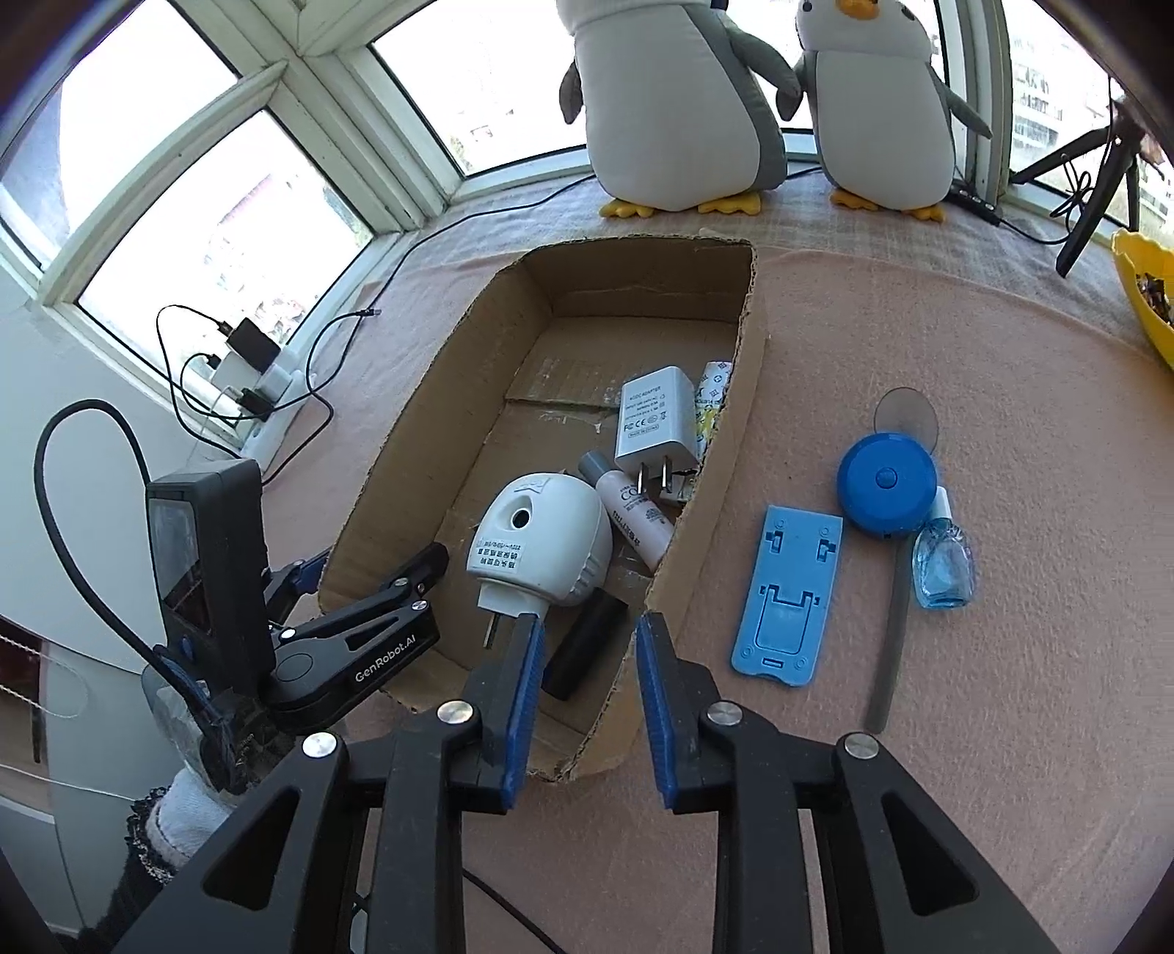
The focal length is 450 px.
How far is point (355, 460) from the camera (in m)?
0.345
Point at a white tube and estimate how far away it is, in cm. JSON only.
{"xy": [635, 514], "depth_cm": 19.9}
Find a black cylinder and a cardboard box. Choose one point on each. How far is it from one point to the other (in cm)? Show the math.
Black cylinder: at (588, 646), depth ≈ 19.1 cm
Cardboard box: at (412, 456), depth ≈ 24.5 cm
Gap in the image plane ≈ 13.5 cm
Depth gap = 24.5 - 19.1 = 5.4 cm
Straight-line distance = √(gap in the image plane² + depth gap²) = √(13.5² + 5.4²) = 14.5 cm
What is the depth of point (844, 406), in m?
0.208
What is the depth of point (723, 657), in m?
0.183
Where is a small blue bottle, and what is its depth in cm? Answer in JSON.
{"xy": [943, 562], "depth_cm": 14.7}
